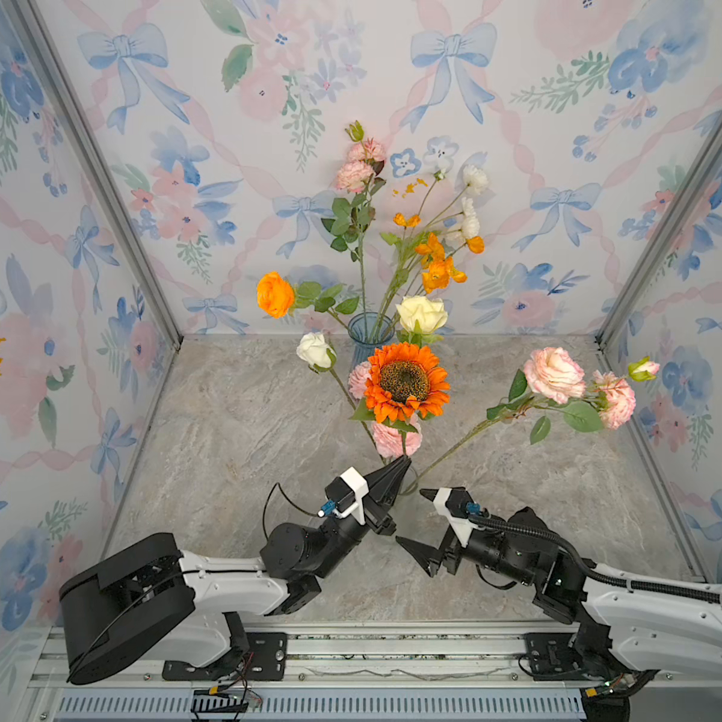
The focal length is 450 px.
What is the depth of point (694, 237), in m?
0.945
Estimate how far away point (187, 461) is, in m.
0.994
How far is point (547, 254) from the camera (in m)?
1.067
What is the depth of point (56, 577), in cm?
79.4
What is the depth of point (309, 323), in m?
1.233
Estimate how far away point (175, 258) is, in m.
1.074
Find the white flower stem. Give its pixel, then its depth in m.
(466, 222), 0.864 m
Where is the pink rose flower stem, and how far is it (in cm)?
(351, 216), 89.0 cm
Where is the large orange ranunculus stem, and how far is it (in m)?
(278, 298), 0.720 m
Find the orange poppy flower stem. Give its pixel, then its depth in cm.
(438, 269), 83.4 cm
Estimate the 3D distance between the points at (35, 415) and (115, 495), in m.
0.318
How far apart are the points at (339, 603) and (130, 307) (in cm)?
80.3
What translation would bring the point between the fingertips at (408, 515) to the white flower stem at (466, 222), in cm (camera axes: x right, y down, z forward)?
12.3, -52.8, 11.8
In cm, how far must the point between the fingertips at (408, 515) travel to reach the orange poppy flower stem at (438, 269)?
44.4
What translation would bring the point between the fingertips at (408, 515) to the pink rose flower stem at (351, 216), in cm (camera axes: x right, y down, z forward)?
-10.0, -55.0, 14.4
